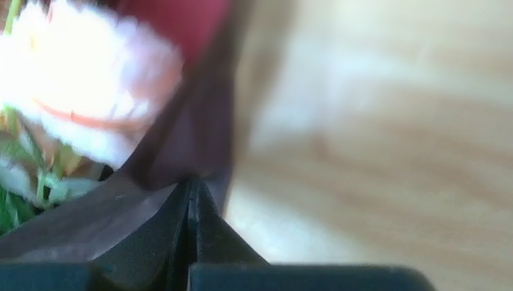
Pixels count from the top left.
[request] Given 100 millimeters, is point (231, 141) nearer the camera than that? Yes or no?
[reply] No.
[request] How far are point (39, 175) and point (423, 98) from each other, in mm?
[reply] 139 millimeters.
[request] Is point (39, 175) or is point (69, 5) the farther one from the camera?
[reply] Point (39, 175).
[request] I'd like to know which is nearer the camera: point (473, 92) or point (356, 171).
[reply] Point (473, 92).
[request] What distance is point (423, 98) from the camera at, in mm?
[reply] 121 millimeters.
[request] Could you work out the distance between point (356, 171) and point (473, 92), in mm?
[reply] 39 millimeters.
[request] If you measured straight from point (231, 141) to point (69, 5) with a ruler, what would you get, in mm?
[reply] 73 millimeters.
